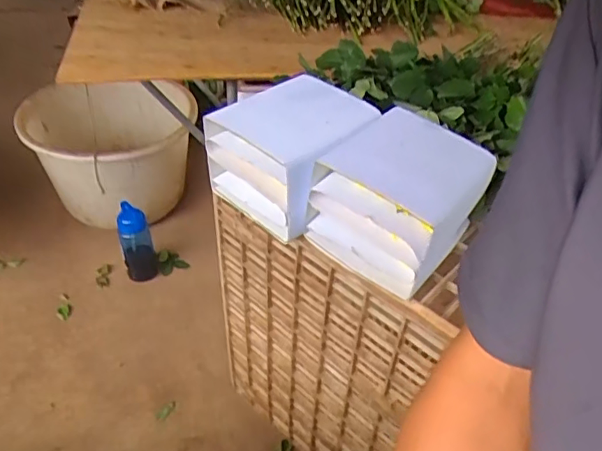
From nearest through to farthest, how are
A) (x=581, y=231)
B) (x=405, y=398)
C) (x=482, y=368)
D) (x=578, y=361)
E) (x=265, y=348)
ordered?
1. (x=581, y=231)
2. (x=578, y=361)
3. (x=482, y=368)
4. (x=405, y=398)
5. (x=265, y=348)

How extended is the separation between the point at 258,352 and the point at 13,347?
0.803m

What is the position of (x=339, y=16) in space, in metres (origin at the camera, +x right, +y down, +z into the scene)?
(0.093, -0.500, 1.286)

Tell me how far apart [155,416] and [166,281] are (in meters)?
0.478

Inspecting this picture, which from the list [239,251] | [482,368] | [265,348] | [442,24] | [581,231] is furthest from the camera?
[442,24]

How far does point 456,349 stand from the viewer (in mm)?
358

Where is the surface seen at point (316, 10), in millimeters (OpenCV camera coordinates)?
(35, -503, 1261)

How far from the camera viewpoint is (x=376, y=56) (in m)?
0.932

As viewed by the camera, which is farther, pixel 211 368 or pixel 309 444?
pixel 211 368

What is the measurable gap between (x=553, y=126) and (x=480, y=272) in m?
0.114

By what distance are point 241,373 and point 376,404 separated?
504 mm

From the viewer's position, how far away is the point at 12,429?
1390mm

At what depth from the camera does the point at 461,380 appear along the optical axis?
344 millimetres

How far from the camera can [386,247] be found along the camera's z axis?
28.46 inches

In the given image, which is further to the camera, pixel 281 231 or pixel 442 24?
pixel 442 24

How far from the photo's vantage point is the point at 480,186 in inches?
30.47

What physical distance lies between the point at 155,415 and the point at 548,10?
5.192 feet

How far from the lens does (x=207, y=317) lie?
1.672 meters

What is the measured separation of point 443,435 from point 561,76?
22.2 cm

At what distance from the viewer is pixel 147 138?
2.074 meters

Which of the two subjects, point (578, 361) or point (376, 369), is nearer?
point (578, 361)

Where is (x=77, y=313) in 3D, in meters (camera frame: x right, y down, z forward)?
(-0.686, 0.269, 1.649)

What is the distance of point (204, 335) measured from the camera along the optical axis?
1.611 meters
